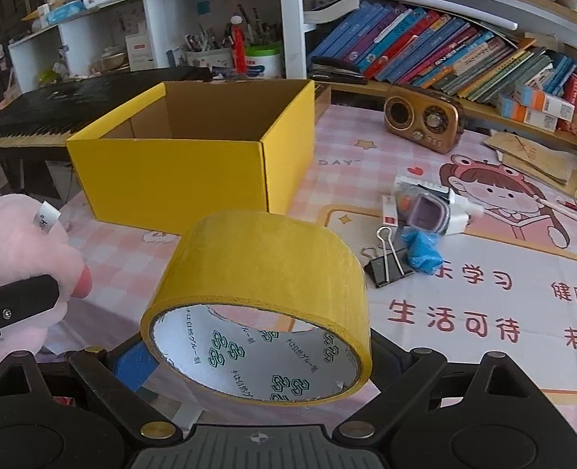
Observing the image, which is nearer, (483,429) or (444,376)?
(483,429)

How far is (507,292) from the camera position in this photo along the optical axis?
0.29 metres

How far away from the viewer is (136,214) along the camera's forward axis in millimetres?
357

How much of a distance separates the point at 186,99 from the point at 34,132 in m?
0.56

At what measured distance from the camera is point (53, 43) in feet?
3.40

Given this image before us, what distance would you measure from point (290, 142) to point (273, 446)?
1.076 ft

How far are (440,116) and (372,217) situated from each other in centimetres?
24.2

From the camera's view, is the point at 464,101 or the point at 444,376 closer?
the point at 444,376

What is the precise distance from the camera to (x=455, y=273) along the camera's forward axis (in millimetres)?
313

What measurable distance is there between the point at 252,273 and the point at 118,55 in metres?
1.15

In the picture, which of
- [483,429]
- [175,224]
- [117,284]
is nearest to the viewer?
[483,429]

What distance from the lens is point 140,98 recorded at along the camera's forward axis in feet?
1.38

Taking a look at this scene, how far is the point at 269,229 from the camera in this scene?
10.8cm

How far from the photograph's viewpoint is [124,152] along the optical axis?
30.1 centimetres

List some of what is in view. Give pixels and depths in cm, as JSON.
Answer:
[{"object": "box", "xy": [188, 168], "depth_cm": 29.4}, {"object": "tape", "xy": [265, 286], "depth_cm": 9.2}]

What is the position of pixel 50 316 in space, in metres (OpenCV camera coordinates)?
(-0.130, 0.044, 0.149)

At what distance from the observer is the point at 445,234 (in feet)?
1.15

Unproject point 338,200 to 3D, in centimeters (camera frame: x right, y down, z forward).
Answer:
(6.1, -4.1, 40.6)
